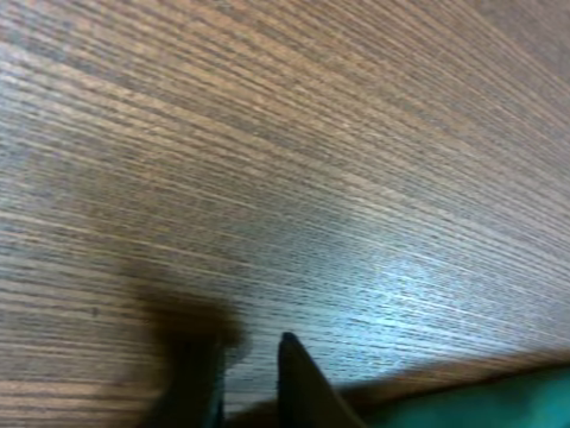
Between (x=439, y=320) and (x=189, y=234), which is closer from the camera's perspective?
(x=189, y=234)

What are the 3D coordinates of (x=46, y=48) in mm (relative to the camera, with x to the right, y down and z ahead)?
(-52, -36, 79)

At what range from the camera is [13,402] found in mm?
78

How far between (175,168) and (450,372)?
0.125m

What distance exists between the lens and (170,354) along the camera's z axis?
0.095m

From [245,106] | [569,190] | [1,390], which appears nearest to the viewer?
[1,390]

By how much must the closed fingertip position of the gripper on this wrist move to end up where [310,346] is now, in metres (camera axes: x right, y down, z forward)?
(0.016, 0.005, 0.021)

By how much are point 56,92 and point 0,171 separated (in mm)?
21

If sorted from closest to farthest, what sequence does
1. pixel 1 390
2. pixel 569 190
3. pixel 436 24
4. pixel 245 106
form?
1. pixel 1 390
2. pixel 245 106
3. pixel 436 24
4. pixel 569 190

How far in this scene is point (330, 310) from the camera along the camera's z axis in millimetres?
119

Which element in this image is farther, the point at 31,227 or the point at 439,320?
the point at 439,320

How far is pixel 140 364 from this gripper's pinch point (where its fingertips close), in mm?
27

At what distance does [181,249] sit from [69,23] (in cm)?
5.7

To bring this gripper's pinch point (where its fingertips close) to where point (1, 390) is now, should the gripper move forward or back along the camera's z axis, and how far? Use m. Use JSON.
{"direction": "back", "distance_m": 0.018}

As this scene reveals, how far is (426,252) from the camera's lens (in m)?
0.138

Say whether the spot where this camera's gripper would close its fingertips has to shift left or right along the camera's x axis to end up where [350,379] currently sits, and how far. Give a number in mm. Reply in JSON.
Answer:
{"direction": "right", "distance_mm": 29}

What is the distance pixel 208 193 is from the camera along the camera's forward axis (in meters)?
0.098

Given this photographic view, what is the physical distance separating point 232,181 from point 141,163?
0.024 metres

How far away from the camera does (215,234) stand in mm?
100

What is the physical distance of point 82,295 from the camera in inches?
3.31

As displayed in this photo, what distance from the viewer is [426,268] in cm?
13.8

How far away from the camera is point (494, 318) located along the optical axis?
0.159 m

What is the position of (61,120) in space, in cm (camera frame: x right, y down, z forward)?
(-4.9, -2.1, 8.1)

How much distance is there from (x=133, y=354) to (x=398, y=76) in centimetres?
11.5

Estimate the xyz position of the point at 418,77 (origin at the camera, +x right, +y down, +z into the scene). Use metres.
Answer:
(0.045, -0.046, 0.133)

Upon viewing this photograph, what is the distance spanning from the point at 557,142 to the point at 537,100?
23 mm

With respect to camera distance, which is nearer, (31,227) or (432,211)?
(31,227)
